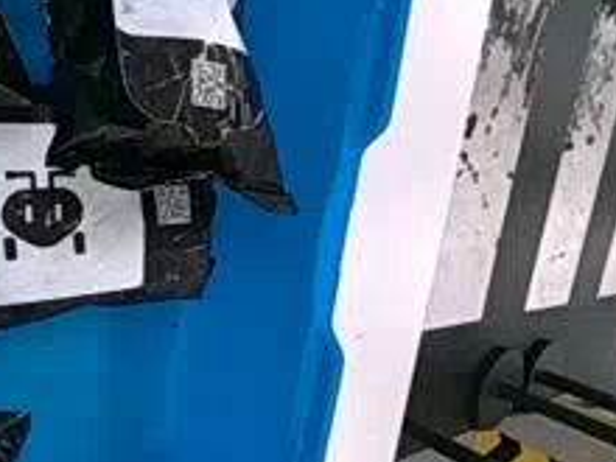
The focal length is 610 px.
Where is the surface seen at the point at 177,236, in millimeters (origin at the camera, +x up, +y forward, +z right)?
(-2, 229, -50)

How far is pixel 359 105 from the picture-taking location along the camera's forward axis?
8.79 inches

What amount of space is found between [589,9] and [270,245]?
7.586ft

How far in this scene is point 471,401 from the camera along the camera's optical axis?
2.282m

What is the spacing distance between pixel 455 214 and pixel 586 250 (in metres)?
1.122

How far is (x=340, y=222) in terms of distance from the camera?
0.231m

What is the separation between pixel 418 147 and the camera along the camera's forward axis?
0.368 m

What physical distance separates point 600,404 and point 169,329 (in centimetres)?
249.7

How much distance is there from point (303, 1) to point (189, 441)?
7.57 inches

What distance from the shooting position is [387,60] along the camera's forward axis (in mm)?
222

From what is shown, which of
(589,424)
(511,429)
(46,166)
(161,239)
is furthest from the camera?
(511,429)

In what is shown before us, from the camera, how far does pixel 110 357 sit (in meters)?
0.253

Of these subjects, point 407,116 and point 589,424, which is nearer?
point 407,116

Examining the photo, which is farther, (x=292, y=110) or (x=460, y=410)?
(x=460, y=410)

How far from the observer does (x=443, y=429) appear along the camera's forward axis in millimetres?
2182

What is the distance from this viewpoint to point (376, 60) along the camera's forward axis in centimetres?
22.1

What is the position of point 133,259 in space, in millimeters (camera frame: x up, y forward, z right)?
(-10, 216, -64)

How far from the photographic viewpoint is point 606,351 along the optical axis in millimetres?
3233

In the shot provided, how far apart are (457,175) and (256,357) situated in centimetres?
168.2

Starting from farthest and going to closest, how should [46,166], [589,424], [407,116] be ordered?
[589,424] → [407,116] → [46,166]

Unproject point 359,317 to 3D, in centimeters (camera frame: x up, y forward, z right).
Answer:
(-5.2, 36.7, 3.0)

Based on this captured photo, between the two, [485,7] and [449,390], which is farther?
[449,390]

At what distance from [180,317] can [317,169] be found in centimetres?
9.6
